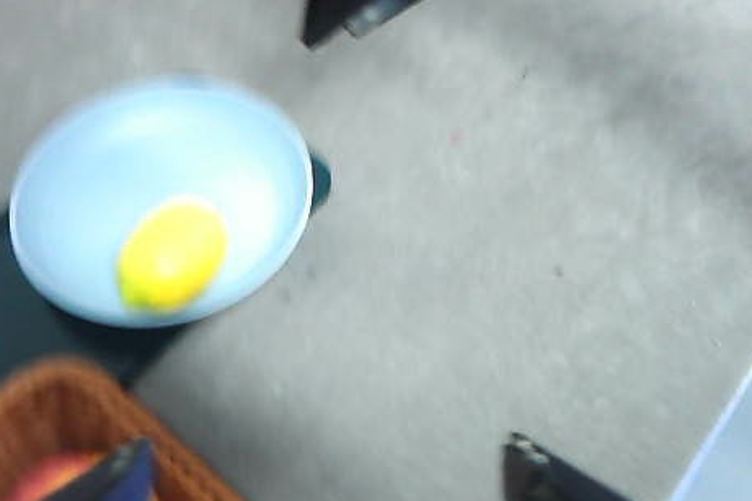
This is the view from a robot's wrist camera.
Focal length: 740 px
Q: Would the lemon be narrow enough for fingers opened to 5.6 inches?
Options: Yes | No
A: Yes
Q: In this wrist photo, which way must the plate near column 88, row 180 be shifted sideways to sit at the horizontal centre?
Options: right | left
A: right
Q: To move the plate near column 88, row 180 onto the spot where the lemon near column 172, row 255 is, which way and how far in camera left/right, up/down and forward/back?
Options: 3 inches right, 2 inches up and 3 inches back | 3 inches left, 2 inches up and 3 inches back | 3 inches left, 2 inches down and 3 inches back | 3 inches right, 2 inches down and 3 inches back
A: 3 inches right, 2 inches down and 3 inches back
